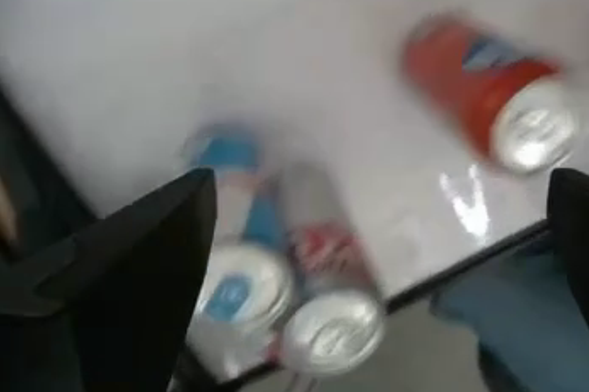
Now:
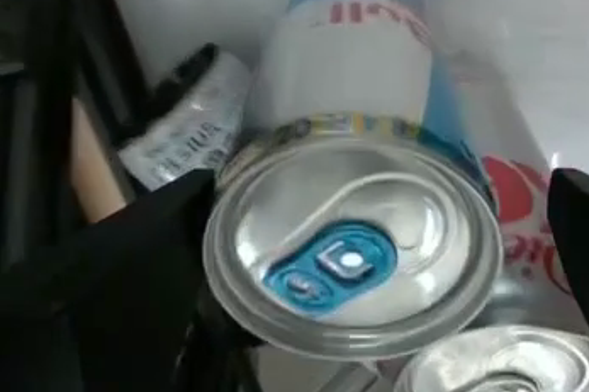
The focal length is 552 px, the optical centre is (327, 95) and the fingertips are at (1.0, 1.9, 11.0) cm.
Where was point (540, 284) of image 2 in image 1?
[338, 275]
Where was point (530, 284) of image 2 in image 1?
[332, 276]
